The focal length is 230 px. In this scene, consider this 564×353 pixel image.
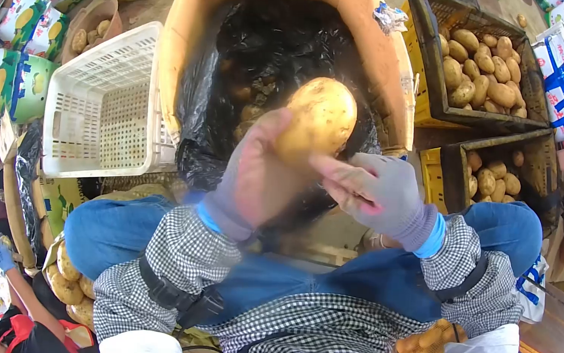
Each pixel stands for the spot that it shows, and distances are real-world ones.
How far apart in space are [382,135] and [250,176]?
29.2 centimetres

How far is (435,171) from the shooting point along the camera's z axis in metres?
0.594

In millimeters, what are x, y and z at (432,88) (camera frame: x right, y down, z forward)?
(395, -226, 481)

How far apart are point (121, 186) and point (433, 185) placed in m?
1.098

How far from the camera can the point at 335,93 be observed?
8.66 inches

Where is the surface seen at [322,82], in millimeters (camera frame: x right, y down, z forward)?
(43, -101, 232)

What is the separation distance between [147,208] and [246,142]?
212mm

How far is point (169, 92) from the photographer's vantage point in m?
0.341

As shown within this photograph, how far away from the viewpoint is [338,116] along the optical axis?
22.3cm

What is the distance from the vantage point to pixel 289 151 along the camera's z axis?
0.236m

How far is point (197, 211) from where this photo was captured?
0.746 ft

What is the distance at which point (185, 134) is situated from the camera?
1.075ft

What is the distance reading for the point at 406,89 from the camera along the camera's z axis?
303mm

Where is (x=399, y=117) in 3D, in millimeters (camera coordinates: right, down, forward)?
(189, -94, 331)

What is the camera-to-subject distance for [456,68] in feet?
1.573

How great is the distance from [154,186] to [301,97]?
2.066 feet
